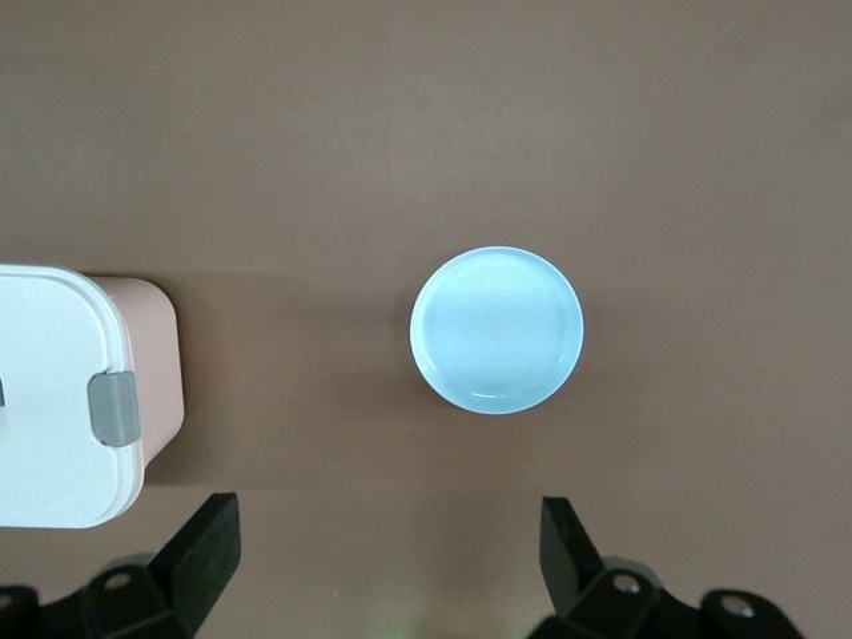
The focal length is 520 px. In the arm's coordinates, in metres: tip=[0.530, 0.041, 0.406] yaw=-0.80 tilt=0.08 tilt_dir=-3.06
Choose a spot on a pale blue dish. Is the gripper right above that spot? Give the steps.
Pale blue dish: pixel (495, 316)
Spot straight below the gripper: (435, 309)
Gap right in the picture ≈ 0.066 m
Gap up in the picture ≈ -0.008 m
Picture right, in the arm's axes = (cos(yaw), sin(yaw)) = (cos(-0.80), sin(-0.80)) = (0.697, -0.717)
Picture up, in the arm's axes = (-sin(yaw), cos(yaw)) = (0.717, 0.697)
Move = gap right × picture right + gap up × picture up = 0.066 × (0.697, -0.717) + (-0.008) × (0.717, 0.697) = (0.040, -0.053) m
Target = tip + move = (0.530, 0.041) + (0.040, -0.053) = (0.570, -0.012) m
Distance to move = √(0.040² + (-0.053)²) = 0.066 m
Lined up (within 0.02 m)? 0.066 ≥ 0.02, so no
